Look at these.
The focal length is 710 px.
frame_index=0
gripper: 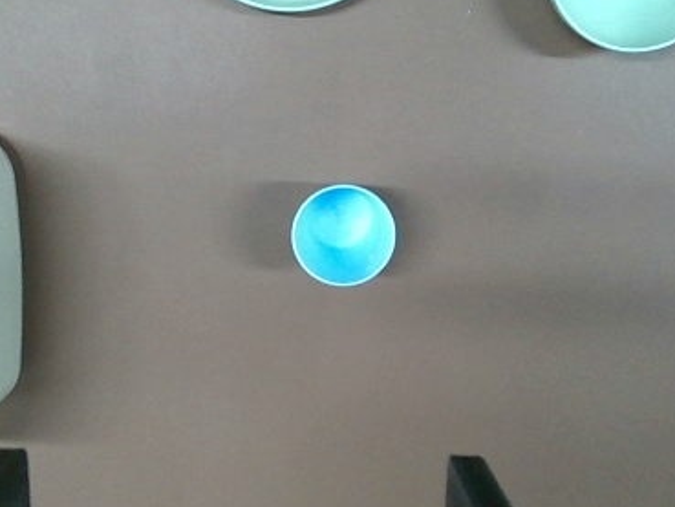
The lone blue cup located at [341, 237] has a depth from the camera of 23.6 in.
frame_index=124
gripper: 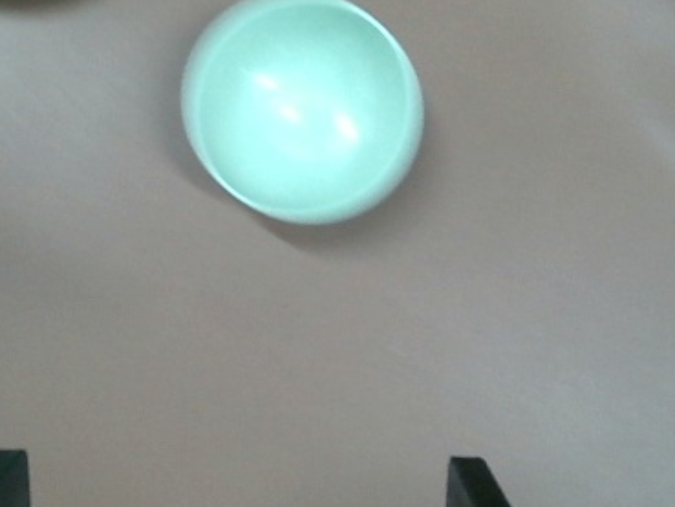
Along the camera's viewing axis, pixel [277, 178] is 17.4 in out.
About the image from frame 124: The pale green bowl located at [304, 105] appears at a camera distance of 17.8 in.
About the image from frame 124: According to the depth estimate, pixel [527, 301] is 18.7 in from the camera.
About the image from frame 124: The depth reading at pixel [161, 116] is 17.9 in.
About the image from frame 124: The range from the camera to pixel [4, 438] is 17.2 in.
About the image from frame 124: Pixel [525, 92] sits 18.9 in from the camera.
